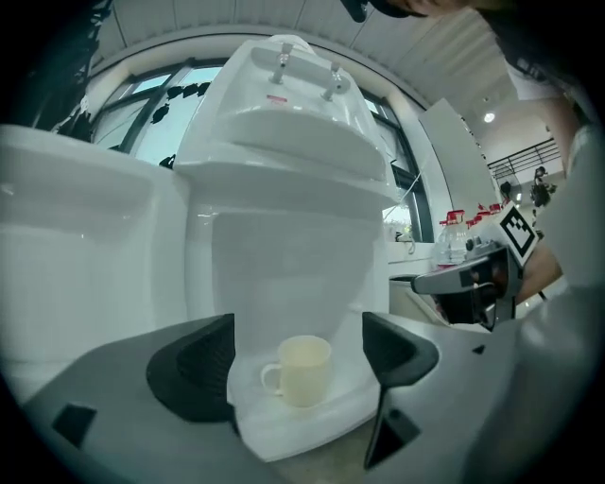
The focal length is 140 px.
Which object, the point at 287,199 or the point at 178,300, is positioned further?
the point at 287,199

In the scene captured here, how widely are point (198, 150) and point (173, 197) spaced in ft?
0.152

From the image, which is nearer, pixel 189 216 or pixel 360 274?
pixel 189 216

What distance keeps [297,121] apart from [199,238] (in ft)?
0.480

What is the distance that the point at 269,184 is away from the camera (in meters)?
0.136

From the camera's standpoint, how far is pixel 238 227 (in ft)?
0.497

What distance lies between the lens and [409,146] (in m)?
1.141

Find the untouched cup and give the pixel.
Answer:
(302, 371)

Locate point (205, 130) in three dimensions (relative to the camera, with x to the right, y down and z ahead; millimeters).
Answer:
(-92, -108, 100)

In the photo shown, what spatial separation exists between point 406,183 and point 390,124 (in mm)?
838

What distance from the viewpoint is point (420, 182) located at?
1113mm

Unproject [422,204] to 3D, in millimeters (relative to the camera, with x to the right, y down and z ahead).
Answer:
(1173, -381, 1123)

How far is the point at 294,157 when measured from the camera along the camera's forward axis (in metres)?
0.125

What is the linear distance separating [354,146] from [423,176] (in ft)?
5.184

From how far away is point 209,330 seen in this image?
53 mm

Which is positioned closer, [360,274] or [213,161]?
[213,161]

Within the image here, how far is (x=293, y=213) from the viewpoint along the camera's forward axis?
0.168 meters

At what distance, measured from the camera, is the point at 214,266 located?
0.448ft
